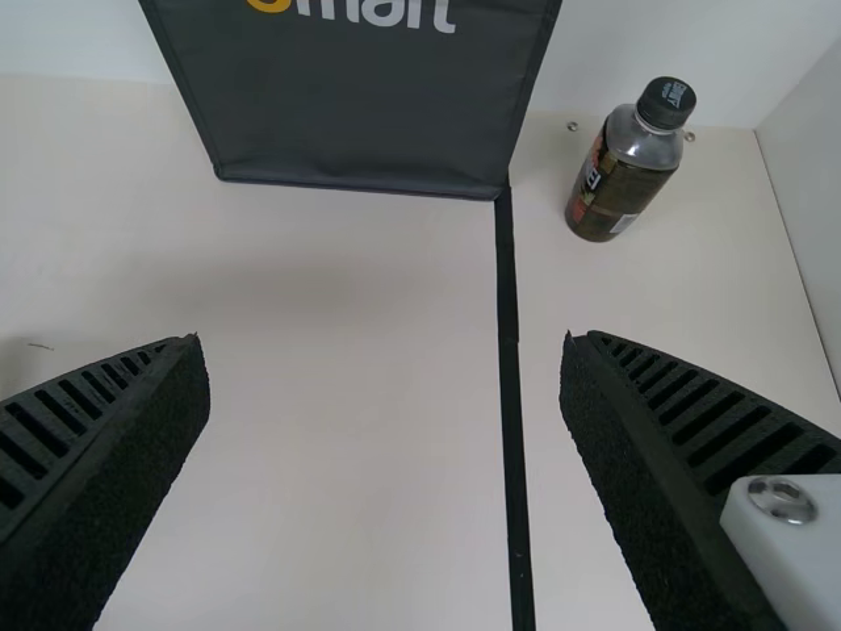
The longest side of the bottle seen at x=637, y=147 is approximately 16.5 centimetres.
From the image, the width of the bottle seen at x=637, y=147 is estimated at 6.9 centimetres.
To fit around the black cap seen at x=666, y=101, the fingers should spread 4.0 centimetres.
